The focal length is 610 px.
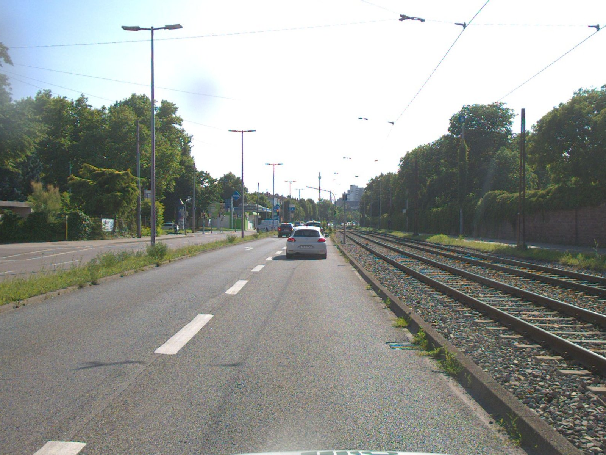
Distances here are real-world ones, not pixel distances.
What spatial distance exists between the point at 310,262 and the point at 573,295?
1260 centimetres

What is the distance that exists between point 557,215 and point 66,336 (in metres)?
34.7

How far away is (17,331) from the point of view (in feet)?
27.9

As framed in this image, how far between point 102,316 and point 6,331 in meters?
1.54

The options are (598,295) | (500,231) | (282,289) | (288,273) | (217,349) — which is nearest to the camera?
(217,349)

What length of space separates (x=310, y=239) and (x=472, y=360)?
19.6 metres

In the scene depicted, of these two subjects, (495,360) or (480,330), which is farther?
(480,330)

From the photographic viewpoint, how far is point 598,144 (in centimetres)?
2999

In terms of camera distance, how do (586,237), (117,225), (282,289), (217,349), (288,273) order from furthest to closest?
(117,225), (586,237), (288,273), (282,289), (217,349)

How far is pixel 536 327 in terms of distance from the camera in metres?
8.67

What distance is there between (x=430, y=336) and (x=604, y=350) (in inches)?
81.9

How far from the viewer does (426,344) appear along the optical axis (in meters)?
7.88

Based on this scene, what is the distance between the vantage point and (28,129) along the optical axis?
107 ft

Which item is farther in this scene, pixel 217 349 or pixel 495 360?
pixel 217 349

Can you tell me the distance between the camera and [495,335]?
26.3 feet

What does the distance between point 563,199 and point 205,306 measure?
98.0 ft

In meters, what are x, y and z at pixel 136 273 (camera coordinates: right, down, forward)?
(-4.95, 1.29, 18.33)

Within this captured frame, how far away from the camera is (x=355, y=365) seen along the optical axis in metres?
6.76

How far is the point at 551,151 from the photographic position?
33.9 meters

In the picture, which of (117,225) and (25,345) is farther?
(117,225)

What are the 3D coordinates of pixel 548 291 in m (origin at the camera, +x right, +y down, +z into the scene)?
(5.40, 1.34, 13.33)

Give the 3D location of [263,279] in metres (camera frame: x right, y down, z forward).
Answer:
(-1.07, 1.35, 16.76)

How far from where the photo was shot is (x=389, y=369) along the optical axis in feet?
21.0
